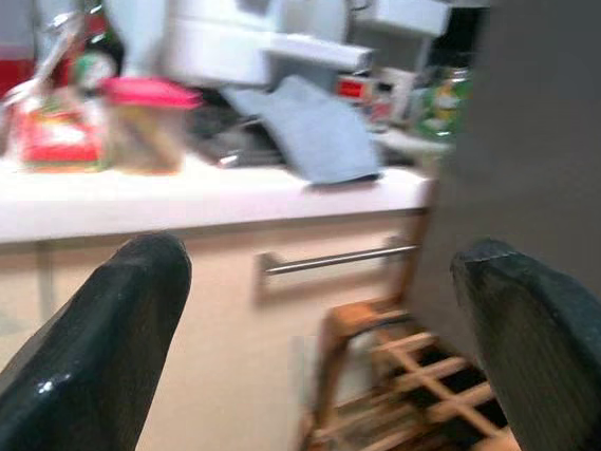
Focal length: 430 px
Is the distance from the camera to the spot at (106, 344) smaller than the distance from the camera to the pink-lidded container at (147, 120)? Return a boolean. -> True
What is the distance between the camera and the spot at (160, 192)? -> 33.0 centimeters
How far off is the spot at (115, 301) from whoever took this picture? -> 6.6 centimeters
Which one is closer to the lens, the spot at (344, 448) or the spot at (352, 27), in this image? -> The spot at (344, 448)
